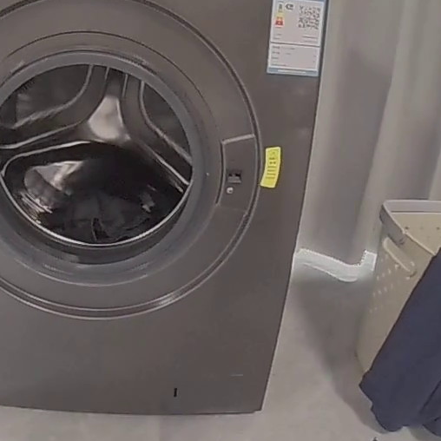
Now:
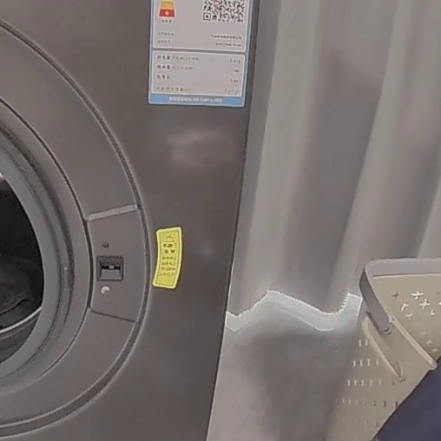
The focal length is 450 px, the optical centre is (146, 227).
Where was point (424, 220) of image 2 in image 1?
[427, 186]
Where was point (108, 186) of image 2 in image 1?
[237, 121]
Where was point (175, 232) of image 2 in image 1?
[277, 150]
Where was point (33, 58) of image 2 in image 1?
[201, 44]
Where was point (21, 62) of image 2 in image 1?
[193, 46]
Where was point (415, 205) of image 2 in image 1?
[420, 172]
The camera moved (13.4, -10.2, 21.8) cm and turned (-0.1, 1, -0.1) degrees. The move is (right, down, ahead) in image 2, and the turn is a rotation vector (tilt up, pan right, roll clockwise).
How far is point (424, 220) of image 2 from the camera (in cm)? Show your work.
Match in image 1: (427, 186)
Lens distortion: too large to triangulate
Estimated depth ≈ 92.4 cm
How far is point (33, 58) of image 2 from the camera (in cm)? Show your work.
Match in image 1: (201, 44)
Lens distortion: too large to triangulate
Estimated depth ≈ 29.1 cm
